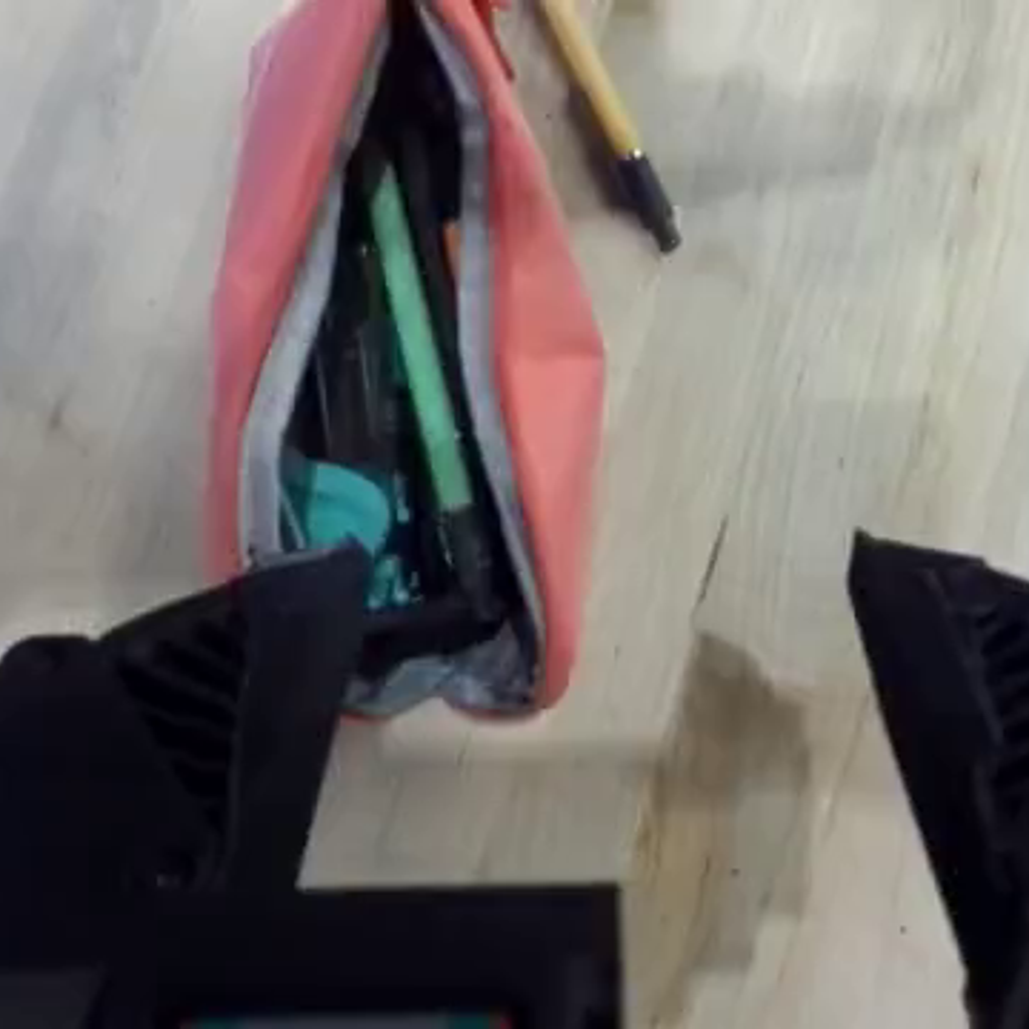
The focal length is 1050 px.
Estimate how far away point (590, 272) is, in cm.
35.5
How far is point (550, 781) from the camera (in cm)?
33.3
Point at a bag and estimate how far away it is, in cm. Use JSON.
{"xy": [410, 384], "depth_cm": 30.7}
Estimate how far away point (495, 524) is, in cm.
30.1
